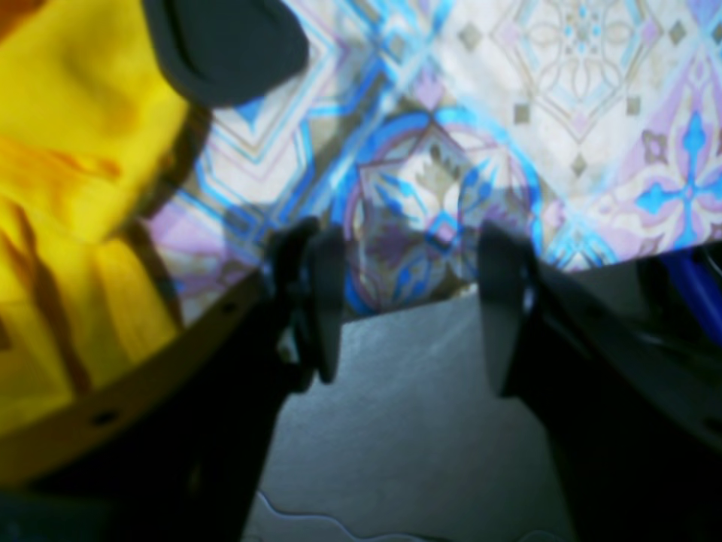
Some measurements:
Question: Using depth, how far is the point at (101,108) from the point at (439,164)? A rough figure will do.
Answer: 10 cm.

Question: Estimate how far from the lens the point at (344,124) is. A rough figure will do.
Answer: 14 cm.

Question: Estimate how far from the lens the patterned cloth at pixel (566,114) is. A rough figure will do. Don't guess: give 'null' if it isn't shown.
Answer: 15 cm.

